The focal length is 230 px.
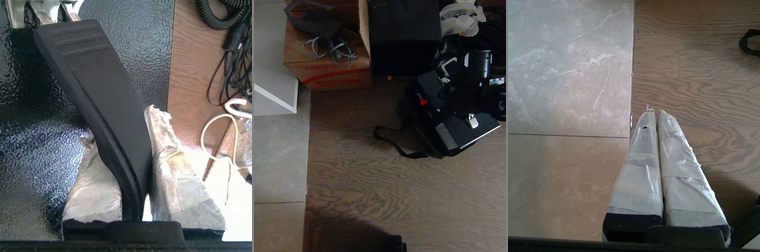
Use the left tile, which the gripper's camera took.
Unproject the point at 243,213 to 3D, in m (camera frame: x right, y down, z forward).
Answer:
(0.488, 0.366, 0.968)

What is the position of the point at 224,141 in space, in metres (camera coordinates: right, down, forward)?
(0.305, 0.048, 0.722)

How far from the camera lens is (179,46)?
0.509m

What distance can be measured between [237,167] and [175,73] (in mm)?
481

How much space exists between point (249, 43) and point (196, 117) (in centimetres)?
22.8

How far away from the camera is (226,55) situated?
587mm

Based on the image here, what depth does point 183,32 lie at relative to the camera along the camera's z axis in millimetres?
494

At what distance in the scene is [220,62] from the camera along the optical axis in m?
0.588

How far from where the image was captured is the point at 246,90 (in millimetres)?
665

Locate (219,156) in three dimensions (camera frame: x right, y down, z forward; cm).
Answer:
(29.6, 9.8, 74.0)

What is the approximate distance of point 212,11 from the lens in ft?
1.591

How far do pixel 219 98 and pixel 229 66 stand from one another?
0.288 feet

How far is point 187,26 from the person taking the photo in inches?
19.24

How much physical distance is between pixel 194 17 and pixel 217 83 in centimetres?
20.4

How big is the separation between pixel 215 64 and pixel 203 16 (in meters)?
0.147

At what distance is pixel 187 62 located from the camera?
0.542m

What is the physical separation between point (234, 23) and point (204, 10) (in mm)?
120

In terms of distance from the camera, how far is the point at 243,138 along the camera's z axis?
77.8 cm
